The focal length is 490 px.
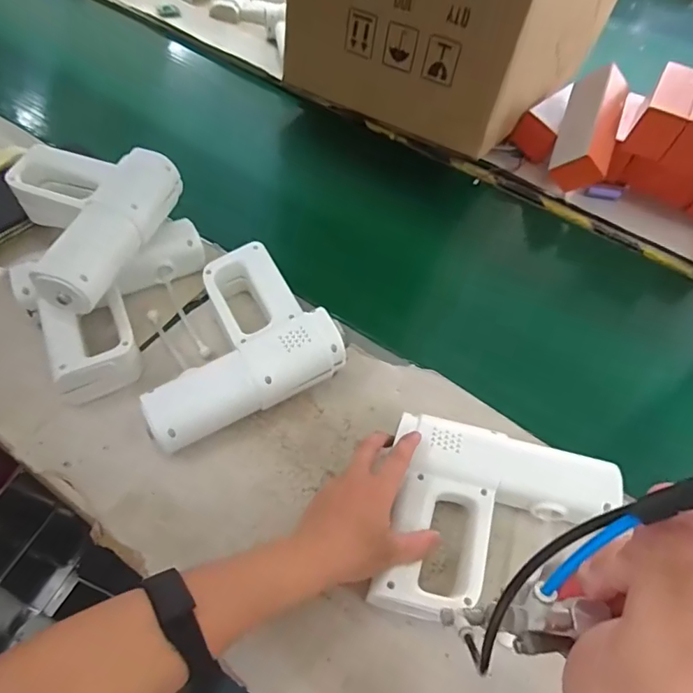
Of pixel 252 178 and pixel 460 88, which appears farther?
pixel 252 178

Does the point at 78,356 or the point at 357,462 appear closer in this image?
the point at 357,462

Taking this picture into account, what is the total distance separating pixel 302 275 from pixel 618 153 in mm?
533

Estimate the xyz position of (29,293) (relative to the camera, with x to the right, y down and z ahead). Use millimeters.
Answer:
(-340, -55, 519)

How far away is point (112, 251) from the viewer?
51.2 centimetres

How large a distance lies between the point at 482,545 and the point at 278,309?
1.020 feet

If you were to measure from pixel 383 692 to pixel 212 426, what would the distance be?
0.930 feet

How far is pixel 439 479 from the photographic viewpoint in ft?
1.478

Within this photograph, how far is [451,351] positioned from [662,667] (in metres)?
0.773

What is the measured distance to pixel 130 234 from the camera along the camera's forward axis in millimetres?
537

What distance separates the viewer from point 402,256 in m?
0.868

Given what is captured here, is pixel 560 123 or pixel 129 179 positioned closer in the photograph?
pixel 129 179

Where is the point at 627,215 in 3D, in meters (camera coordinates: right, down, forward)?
(0.438, -0.199, 0.829)

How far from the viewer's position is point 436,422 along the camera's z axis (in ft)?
1.575

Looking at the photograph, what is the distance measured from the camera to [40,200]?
2.048 feet

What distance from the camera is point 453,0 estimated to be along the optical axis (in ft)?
2.275

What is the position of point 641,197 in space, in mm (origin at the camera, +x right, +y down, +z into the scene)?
(481, -238, 871)

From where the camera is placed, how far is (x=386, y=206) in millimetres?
837

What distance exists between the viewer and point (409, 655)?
0.402m

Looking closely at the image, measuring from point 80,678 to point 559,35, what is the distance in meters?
0.978

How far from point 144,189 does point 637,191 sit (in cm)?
77.5

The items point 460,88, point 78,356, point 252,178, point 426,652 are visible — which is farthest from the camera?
point 252,178

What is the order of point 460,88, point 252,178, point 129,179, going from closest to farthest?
point 129,179 → point 460,88 → point 252,178
